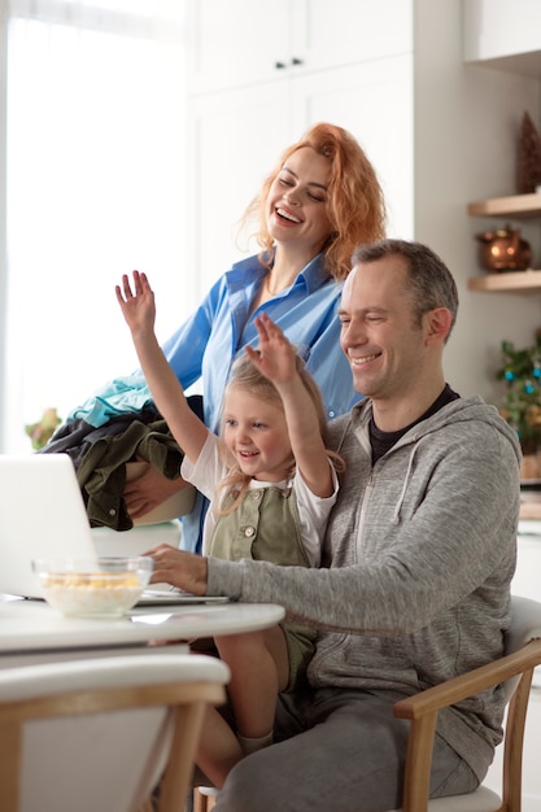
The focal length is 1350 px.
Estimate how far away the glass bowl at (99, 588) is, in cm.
170.0
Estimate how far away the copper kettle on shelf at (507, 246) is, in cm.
428.9
